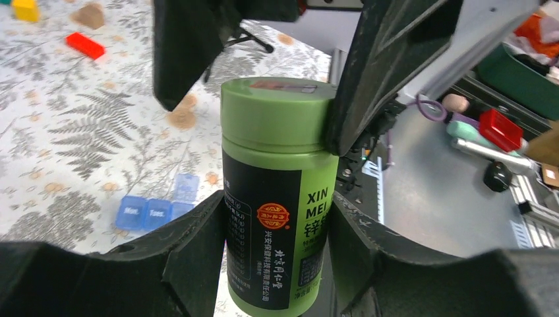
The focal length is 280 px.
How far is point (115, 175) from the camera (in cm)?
37.2
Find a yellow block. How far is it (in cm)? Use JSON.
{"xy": [29, 13], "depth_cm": 44.9}
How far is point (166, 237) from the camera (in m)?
0.083
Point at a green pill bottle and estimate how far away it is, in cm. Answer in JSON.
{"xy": [280, 168], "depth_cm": 9.9}
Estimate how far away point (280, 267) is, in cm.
12.0
